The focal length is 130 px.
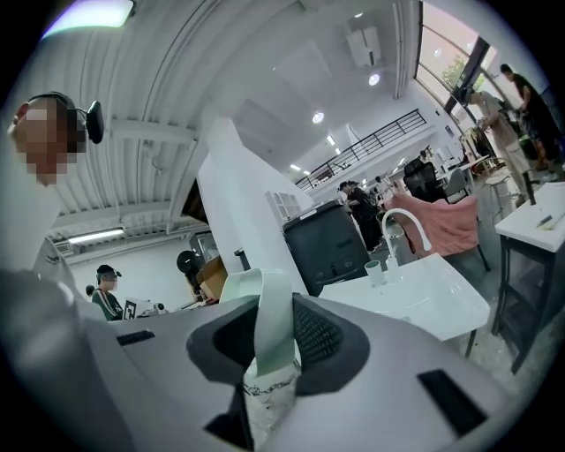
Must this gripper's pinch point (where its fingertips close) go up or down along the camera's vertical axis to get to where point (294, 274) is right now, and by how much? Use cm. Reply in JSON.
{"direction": "down", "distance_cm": 29.1}

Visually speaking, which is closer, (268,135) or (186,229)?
(186,229)

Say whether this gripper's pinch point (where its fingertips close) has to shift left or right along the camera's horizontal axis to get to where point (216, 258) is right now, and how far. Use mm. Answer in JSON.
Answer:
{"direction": "left", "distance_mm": 836}

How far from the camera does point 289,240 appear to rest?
3.488 ft

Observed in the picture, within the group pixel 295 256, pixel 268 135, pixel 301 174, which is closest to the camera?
pixel 295 256

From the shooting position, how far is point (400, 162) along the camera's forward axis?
3955mm

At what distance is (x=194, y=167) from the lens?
5.137 ft

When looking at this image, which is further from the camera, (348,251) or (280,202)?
(280,202)

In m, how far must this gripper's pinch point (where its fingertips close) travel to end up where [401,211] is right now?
0.557

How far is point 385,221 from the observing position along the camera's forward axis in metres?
0.514

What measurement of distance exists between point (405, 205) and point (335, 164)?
18.304 feet

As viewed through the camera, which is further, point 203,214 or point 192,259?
point 203,214

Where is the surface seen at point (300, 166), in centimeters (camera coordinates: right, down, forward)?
(94.8, -308.2, 634.3)

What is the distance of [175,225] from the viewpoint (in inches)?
109.29

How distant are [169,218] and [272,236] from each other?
2756 mm

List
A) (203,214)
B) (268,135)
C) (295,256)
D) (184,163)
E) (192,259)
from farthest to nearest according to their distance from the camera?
(268,135)
(203,214)
(192,259)
(184,163)
(295,256)

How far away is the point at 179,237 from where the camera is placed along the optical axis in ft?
10.714

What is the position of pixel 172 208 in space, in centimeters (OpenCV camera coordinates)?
(-210.5, -36.2, 214.4)

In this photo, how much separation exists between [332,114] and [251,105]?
323.1 centimetres

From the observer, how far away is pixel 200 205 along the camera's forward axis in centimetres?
249.8

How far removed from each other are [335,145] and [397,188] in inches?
127.24

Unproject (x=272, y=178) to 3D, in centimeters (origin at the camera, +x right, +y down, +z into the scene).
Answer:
(-21.6, -111.6, 294.5)

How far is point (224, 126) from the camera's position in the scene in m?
1.041

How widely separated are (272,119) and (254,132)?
0.792 m

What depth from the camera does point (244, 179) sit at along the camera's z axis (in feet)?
3.151

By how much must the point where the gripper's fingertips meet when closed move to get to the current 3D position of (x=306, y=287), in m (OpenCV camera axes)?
(0.210, 0.433, 0.914)

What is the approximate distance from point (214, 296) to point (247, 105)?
483.1 cm
